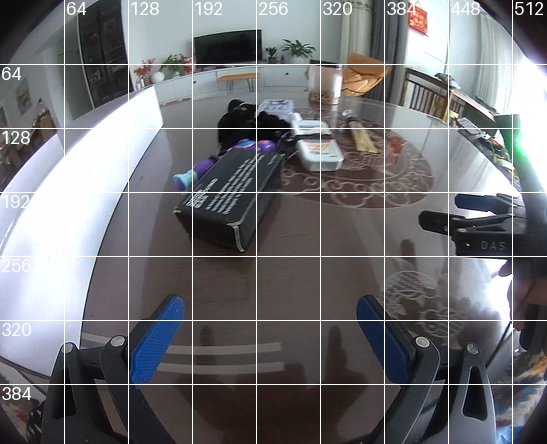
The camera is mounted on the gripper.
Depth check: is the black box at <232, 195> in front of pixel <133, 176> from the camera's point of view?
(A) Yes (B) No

(A)

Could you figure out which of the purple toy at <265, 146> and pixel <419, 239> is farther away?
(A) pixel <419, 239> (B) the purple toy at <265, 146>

(B)

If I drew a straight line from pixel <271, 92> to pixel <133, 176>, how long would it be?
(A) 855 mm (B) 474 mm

(B)

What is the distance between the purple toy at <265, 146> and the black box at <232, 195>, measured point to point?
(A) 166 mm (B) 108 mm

(B)

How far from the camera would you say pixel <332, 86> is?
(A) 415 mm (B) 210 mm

(A)

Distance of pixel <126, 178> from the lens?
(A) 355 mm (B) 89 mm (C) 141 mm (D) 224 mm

(D)

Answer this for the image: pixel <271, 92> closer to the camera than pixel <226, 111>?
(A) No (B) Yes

(A)

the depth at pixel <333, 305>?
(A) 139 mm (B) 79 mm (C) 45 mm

(A)

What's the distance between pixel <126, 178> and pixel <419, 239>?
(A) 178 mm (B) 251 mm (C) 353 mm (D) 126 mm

(C)

